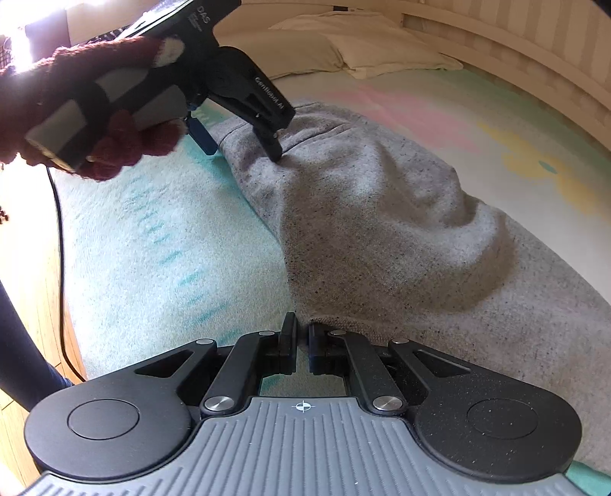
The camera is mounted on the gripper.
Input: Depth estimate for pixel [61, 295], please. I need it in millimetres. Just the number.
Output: 169
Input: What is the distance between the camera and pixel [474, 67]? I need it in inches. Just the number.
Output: 30
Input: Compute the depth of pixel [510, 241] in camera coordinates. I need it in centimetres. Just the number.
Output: 17
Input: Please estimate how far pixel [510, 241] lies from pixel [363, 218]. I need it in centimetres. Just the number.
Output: 12
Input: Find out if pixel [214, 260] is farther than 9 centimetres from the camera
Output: Yes
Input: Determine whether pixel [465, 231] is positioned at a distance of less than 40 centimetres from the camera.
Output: Yes
